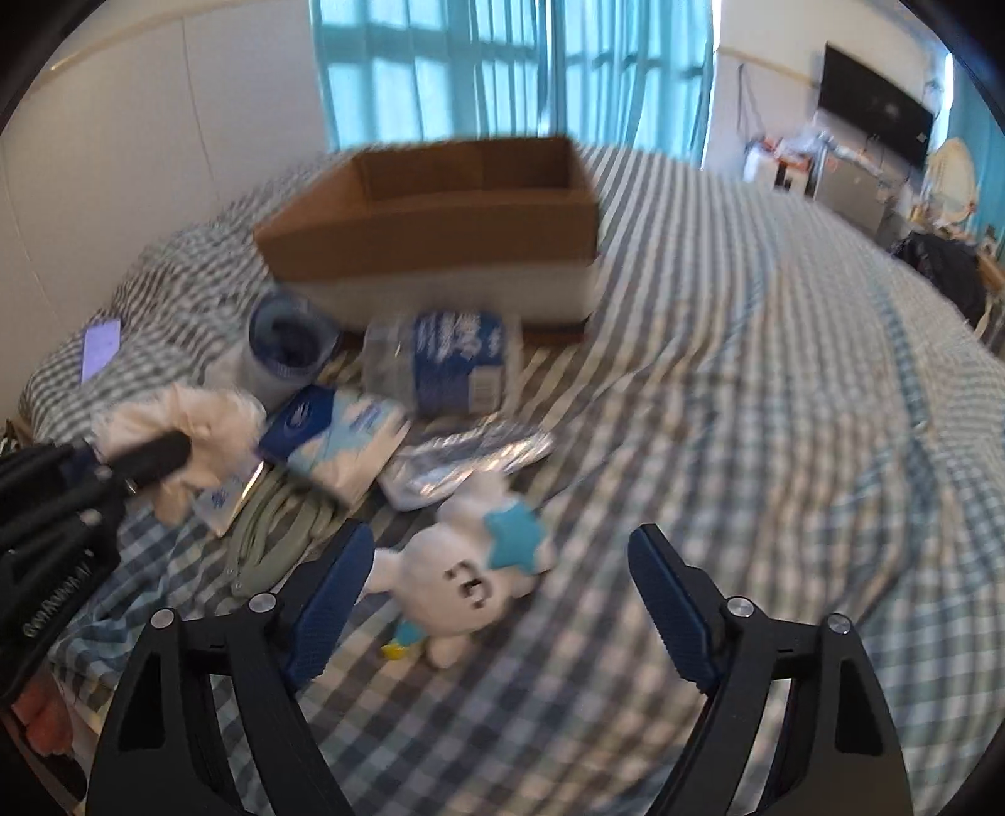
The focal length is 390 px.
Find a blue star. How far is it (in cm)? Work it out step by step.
Pixel: (514, 528)
Edge pixels: (512, 506), (518, 568)
Span in the image = sqrt((518 - 512)**2 + (568 - 506)**2) = 62 px
Physical span ~ 2.3 cm
Depth = focal length * physical span / span in the image = 390 * 2.3 / 62 = 14.5 cm
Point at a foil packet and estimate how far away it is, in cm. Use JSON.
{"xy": [431, 469], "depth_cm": 17.6}
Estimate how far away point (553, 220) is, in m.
0.183
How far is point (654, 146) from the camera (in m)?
1.722
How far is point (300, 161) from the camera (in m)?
0.648
